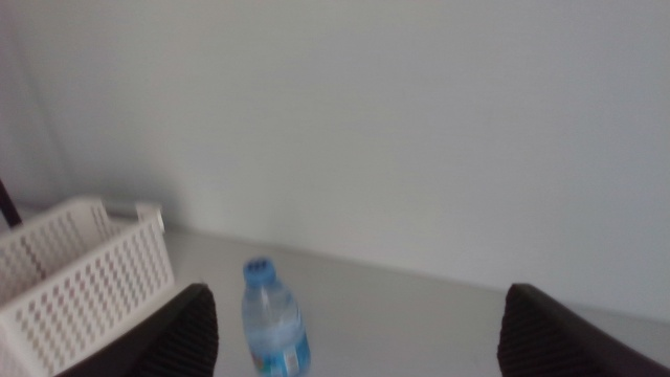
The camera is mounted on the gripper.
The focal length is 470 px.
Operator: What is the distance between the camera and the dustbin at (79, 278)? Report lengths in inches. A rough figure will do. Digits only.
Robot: 22
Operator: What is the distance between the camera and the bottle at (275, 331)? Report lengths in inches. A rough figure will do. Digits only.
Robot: 19
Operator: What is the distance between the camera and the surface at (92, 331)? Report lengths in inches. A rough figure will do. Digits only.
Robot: 24
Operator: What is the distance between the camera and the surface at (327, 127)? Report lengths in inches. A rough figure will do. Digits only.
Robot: 25
